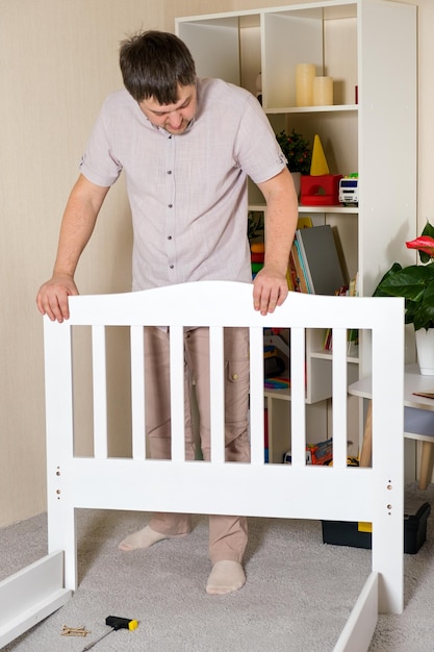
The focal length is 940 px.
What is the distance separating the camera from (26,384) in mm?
2613

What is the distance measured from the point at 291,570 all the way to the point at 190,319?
68 cm

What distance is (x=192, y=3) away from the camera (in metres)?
3.04

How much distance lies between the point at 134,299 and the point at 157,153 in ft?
1.11

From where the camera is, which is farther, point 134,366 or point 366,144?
point 366,144

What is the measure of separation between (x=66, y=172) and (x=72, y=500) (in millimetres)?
1013

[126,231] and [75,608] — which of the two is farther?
[126,231]

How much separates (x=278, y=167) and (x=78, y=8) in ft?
3.18

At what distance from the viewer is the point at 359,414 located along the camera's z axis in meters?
2.72

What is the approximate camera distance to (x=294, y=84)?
2.81 meters

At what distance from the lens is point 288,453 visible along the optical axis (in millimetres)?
3000

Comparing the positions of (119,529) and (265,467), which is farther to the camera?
(119,529)

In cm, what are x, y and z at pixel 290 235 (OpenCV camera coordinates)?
(16, -20, 205)

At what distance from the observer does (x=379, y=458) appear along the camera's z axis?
190 centimetres

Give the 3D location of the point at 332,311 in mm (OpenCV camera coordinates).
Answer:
(234, -28, 1903)

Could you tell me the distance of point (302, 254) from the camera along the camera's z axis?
2730mm

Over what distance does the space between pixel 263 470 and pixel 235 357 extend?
1.02 feet

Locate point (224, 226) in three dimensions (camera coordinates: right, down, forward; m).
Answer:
(0.02, -0.23, 2.13)

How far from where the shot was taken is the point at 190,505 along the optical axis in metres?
2.01

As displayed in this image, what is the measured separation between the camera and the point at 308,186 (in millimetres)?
2754

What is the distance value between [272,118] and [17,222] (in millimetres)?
857
